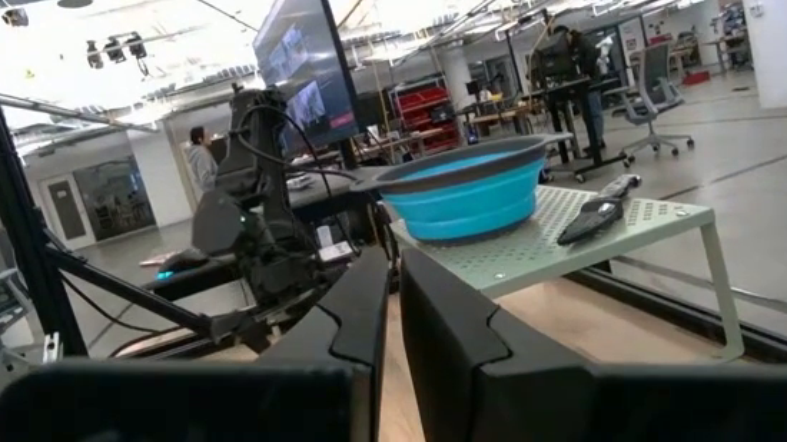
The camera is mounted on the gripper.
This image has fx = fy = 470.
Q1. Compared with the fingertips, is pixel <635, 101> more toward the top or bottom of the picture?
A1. Pixel <635, 101> is nearer the top of the picture than the fingertips.

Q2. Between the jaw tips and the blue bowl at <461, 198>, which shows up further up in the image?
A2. In the image, the blue bowl at <461, 198> appears further up.

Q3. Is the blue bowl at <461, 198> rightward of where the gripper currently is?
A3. yes

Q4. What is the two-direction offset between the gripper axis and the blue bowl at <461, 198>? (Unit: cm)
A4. Shift 9.0 cm to the right and 10.3 cm down.

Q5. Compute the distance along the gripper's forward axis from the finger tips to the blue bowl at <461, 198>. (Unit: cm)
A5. Close to 30.7 cm.

